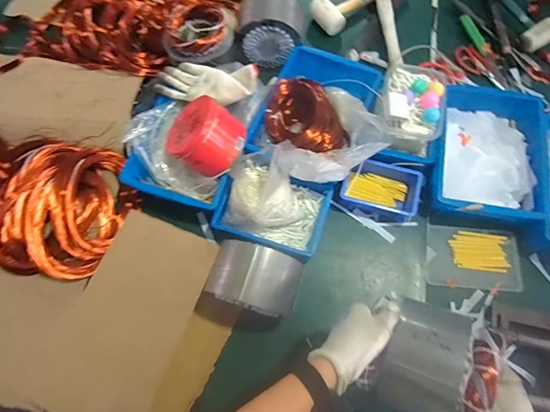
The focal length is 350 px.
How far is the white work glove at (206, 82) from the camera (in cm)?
70.6
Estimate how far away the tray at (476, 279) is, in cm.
70.8
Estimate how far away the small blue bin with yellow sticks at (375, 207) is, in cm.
71.5
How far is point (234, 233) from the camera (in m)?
0.598
